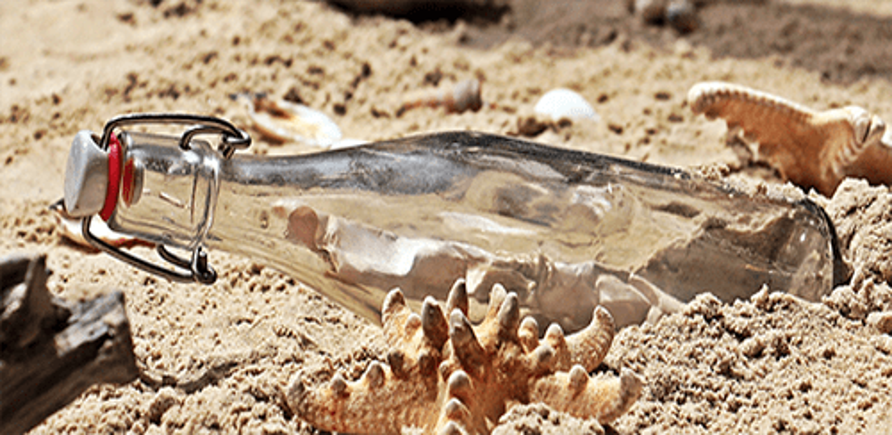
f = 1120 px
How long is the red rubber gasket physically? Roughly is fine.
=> 0.02m.
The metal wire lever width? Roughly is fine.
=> 0.04m.
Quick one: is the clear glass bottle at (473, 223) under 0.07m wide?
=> Yes.
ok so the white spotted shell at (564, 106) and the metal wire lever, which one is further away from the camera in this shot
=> The white spotted shell.
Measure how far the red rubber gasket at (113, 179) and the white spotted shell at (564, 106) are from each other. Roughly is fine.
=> 0.22m.
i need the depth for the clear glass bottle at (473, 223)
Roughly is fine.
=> 0.32m.
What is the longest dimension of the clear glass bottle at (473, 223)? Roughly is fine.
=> 0.22m.
